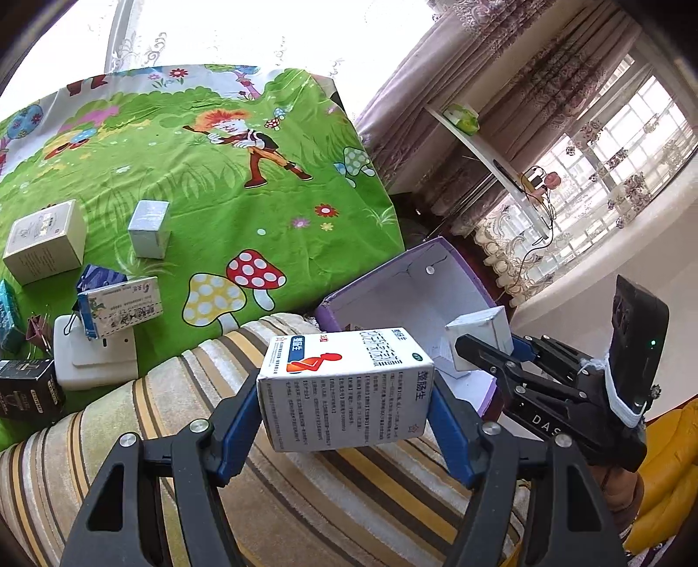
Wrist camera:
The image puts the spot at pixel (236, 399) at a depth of 0.089 meters.
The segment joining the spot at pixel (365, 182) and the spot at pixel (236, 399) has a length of 0.408 meters.
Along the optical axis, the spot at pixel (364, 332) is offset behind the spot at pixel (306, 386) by 0.032 meters.
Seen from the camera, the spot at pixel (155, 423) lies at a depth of 0.116 meters.
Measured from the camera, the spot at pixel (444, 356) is 0.438 meters away.
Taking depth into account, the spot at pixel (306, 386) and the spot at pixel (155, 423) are 0.106 meters apart.
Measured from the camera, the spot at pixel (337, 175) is 0.398 meters away.
